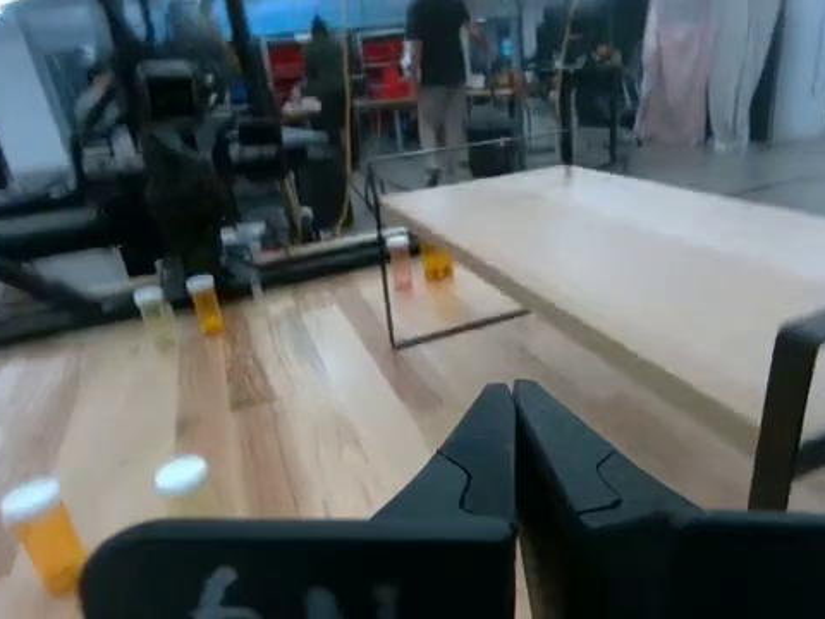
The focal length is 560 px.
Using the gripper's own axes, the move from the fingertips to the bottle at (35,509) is twenty-three centimetres to the left, fourteen centimetres down and fourteen centimetres forward.
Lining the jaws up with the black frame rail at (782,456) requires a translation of eight centimetres to the right and three centimetres down.
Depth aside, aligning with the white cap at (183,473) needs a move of fifteen centimetres to the left and thirteen centimetres down.
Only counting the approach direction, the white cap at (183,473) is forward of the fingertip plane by fifteen centimetres.
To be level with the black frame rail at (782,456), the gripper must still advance three centimetres.
